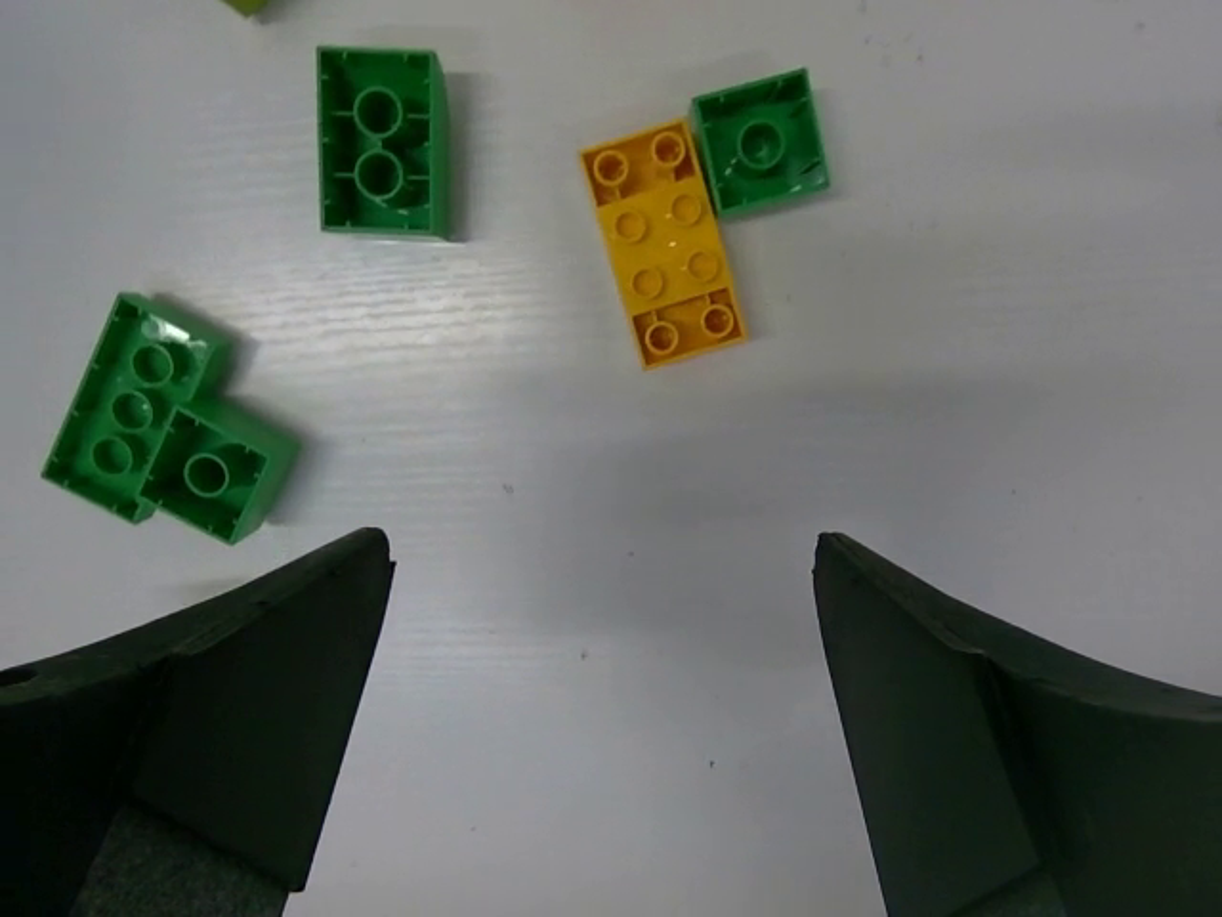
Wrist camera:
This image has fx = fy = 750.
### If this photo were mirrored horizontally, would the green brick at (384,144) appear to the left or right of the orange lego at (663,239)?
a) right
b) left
a

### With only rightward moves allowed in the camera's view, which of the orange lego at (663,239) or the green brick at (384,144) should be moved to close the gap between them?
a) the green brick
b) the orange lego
a

